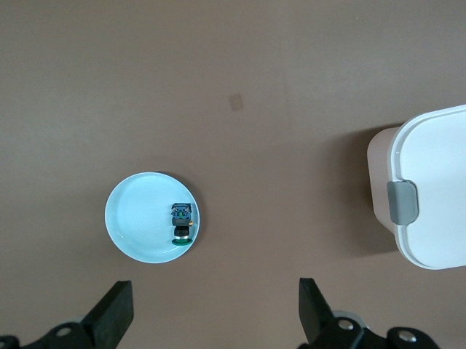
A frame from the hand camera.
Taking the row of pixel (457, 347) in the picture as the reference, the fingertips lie above it.
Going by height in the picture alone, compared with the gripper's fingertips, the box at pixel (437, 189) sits higher.
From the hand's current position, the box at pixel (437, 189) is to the right.
